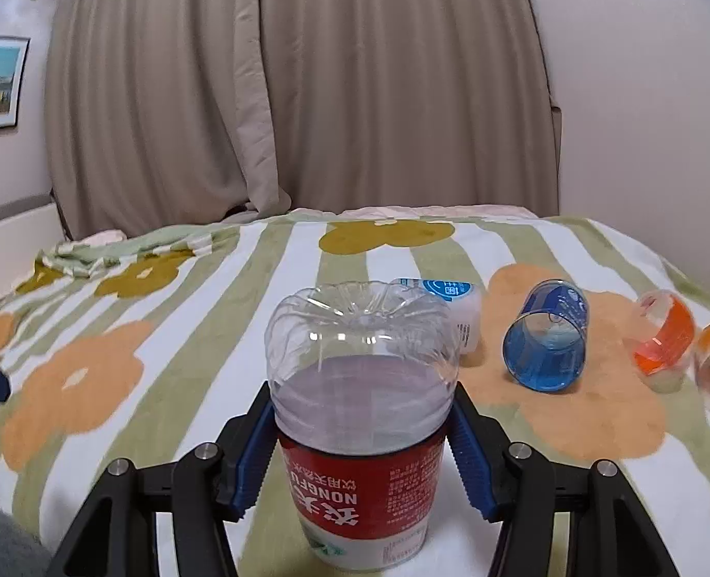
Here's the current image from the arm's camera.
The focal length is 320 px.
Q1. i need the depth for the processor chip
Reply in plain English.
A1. I can't spot any processor chip.

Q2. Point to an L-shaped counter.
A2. I don't see any L-shaped counter in this image.

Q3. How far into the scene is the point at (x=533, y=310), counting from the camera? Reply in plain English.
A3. The point at (x=533, y=310) sits 19.5 centimeters from the camera.

